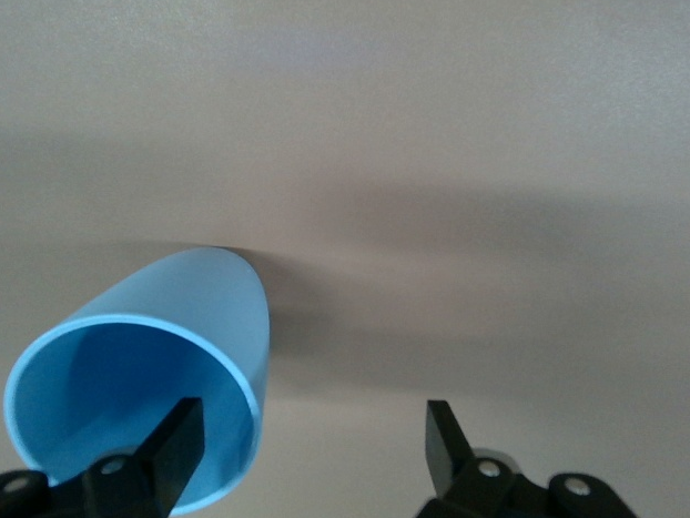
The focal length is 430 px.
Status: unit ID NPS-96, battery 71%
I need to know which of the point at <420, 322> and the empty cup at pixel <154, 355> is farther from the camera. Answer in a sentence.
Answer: Of the pair the point at <420, 322> and the empty cup at pixel <154, 355>, the one farther out is the point at <420, 322>.
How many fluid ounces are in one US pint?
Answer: There are 16 US fluid ounces in one US pint.
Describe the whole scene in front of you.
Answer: A light blue cup is at the lower left with its open end facing toward me, and one of my black gripper fingers overlaps its opening. My other finger is at the lower right. The rest of the view is a plain, greyish-beige surface with soft shadows across it.
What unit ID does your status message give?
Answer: NPS-96
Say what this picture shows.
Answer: A light blue cup lies on a plain greyish-beige surface, with my two black gripper fingers at the bottom of the view.
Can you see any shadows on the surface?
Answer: Yes, soft dark ones.
